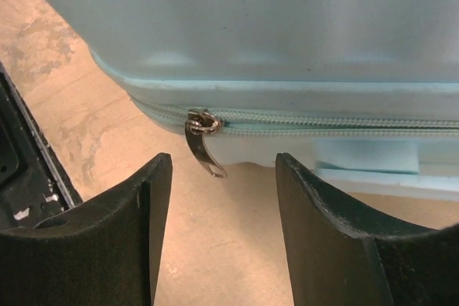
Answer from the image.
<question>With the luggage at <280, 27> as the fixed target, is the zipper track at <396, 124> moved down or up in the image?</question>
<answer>up</answer>
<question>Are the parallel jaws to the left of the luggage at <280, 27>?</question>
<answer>Yep</answer>
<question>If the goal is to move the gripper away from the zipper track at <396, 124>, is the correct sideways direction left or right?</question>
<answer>left</answer>
